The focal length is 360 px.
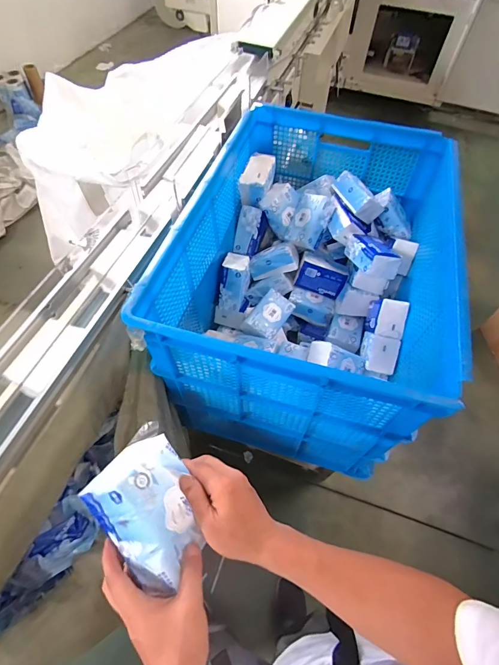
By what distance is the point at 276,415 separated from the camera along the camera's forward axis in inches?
31.17

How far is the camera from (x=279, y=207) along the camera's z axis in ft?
3.371

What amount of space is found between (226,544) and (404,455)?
1292mm

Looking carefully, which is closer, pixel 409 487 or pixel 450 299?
pixel 450 299

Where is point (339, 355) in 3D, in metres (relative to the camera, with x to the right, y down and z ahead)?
(0.214, 0.053, 0.844)

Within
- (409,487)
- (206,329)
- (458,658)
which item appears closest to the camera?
(458,658)

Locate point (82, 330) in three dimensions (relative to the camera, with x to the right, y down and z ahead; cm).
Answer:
(-34.0, -0.3, 73.2)

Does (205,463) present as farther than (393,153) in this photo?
No

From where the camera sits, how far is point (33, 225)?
2.372m

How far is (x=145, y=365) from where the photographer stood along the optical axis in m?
0.804

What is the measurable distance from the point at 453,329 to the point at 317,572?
42.7 centimetres

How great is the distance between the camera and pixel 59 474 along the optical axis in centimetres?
72.5

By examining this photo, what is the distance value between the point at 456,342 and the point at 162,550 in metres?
0.511

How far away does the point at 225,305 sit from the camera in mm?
1041

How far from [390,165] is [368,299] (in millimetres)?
428

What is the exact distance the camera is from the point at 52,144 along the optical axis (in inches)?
53.31

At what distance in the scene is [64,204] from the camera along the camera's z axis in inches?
51.91

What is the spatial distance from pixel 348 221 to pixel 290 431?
59.2 centimetres

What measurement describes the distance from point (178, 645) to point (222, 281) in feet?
2.609

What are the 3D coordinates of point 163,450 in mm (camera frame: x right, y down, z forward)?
(-97, 133, 406)

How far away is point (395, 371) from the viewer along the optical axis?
87.5 cm

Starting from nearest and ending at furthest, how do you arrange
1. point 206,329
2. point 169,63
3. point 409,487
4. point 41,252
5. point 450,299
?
point 450,299, point 206,329, point 409,487, point 169,63, point 41,252
